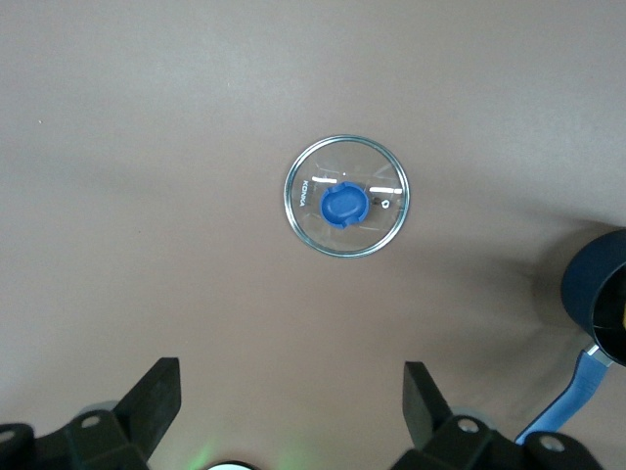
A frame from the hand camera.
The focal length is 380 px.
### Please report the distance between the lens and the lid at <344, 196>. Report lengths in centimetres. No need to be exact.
~48 centimetres

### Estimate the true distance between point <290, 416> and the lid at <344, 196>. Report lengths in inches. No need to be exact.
~16 inches

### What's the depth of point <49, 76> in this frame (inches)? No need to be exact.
~21 inches

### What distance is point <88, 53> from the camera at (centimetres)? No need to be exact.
~51 centimetres

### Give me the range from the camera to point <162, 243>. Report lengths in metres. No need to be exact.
~0.58 metres

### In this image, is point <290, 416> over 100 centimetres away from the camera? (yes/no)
no

